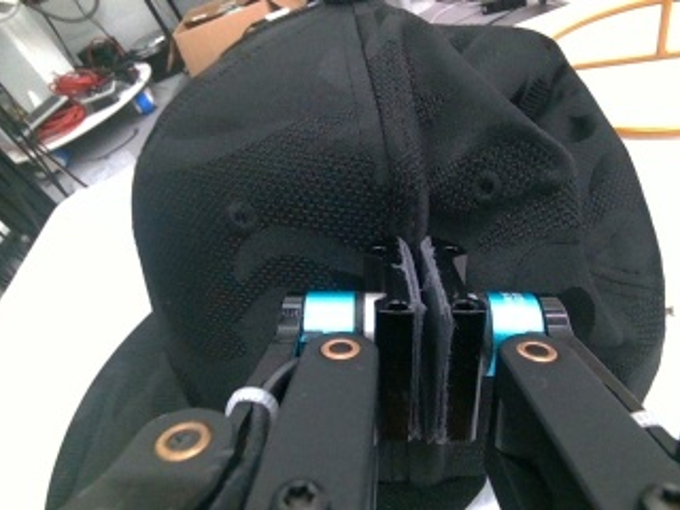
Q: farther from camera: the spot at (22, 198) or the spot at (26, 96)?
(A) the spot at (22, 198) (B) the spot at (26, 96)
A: (B)
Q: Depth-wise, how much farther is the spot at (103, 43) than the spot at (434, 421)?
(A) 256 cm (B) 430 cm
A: (A)
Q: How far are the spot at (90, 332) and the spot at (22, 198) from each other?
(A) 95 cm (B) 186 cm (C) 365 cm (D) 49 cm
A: (A)
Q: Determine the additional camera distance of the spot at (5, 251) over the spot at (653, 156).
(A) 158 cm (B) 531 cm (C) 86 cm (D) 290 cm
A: (C)
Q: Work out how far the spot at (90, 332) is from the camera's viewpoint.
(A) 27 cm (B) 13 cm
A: (A)
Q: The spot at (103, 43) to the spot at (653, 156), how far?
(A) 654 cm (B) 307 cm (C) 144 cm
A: (B)
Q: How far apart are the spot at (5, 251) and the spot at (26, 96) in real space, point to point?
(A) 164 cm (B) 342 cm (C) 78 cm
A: (A)
